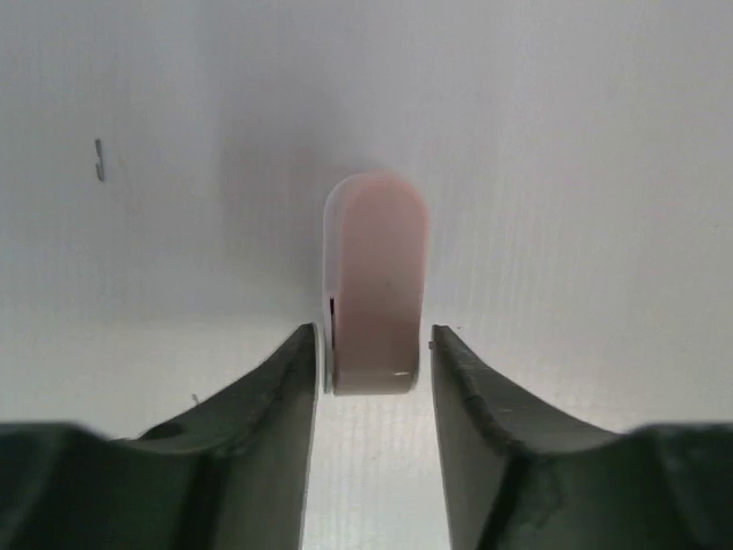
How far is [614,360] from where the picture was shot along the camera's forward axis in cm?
17.8

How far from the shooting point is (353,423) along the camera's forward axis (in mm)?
176

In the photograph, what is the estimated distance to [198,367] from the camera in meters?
0.168

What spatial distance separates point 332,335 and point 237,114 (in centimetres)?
7.4

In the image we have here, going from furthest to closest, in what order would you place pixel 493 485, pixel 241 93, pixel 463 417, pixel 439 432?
pixel 241 93, pixel 439 432, pixel 463 417, pixel 493 485

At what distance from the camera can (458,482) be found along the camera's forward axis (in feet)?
0.307

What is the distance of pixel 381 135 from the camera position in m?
0.154

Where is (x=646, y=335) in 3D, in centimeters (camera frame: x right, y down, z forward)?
(10.2, 2.2, 17.6)

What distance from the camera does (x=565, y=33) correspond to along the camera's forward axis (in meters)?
0.151

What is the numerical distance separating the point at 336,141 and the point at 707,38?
123 mm

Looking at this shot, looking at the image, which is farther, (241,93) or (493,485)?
(241,93)

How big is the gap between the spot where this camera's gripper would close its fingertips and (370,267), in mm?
37

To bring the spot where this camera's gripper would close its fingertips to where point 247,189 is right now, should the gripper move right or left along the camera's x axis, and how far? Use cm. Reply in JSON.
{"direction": "left", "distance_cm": 4.0}

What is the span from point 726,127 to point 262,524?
0.602ft

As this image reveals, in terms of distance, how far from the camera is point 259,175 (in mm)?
155

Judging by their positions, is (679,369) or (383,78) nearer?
(383,78)

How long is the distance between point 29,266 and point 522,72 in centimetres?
16.6

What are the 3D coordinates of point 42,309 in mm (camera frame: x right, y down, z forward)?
(-103, 11, 160)

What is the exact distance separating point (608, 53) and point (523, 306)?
0.086 m

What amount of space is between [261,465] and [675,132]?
16.5 cm

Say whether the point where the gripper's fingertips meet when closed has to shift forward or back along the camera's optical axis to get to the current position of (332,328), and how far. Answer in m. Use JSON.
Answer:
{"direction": "back", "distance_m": 0.022}

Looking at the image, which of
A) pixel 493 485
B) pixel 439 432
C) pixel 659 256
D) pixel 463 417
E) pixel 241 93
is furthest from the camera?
pixel 659 256

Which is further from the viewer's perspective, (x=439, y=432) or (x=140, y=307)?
(x=140, y=307)

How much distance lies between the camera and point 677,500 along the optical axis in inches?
1.22

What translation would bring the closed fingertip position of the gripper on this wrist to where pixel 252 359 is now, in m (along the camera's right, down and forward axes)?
(-0.041, 0.010, 0.019)

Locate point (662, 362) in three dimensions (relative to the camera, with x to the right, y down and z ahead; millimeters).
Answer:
(110, 33, 179)

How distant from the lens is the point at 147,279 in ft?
0.524
